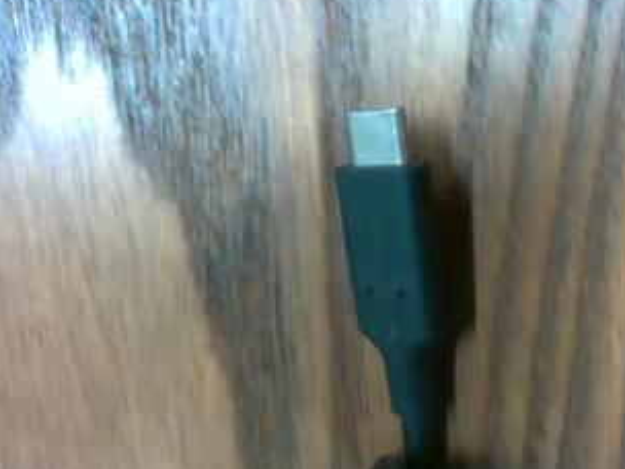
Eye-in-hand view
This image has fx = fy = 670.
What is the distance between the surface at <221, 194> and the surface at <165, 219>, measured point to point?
0.01 m
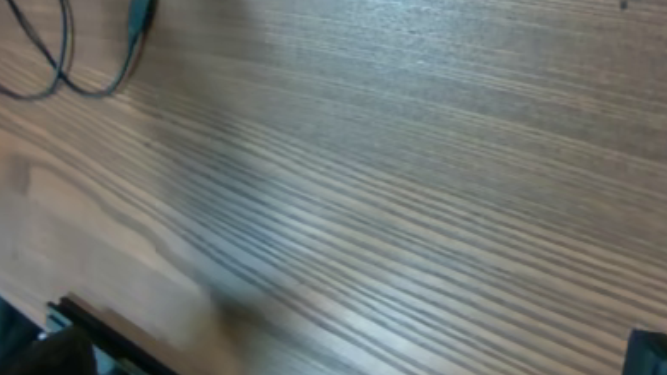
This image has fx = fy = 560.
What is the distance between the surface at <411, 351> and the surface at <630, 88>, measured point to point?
0.19 m
